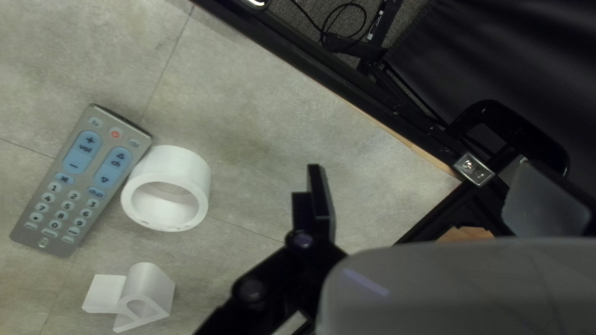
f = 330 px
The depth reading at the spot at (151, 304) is 34 cm.
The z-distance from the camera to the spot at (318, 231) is 11 cm.
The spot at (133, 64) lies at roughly 24 cm from the camera.
